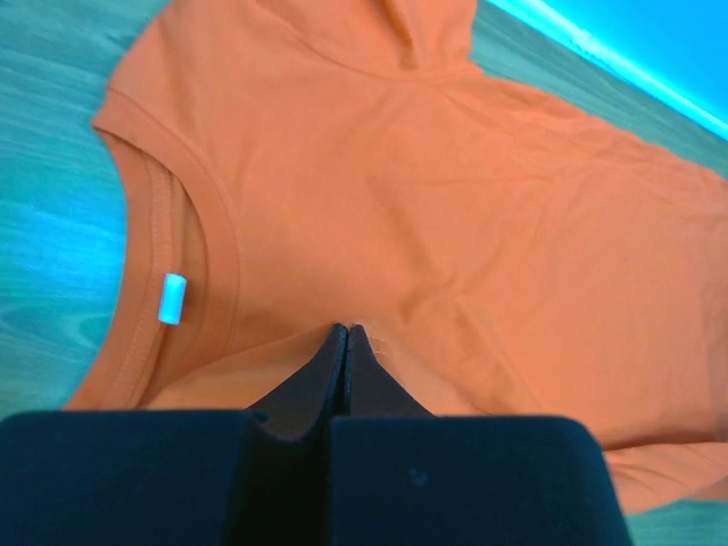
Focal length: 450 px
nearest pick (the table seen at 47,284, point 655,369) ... The table seen at 47,284.
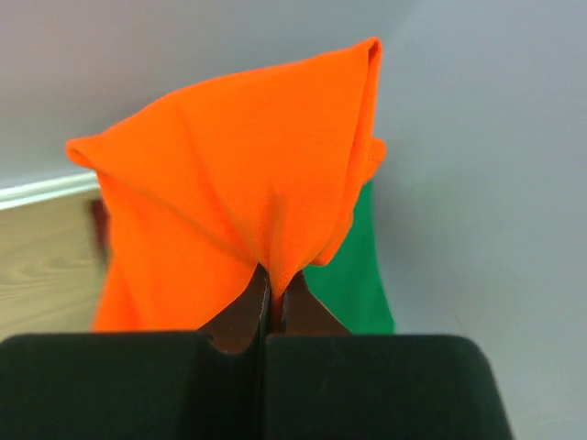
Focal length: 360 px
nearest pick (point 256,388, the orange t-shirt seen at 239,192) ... Point 256,388.
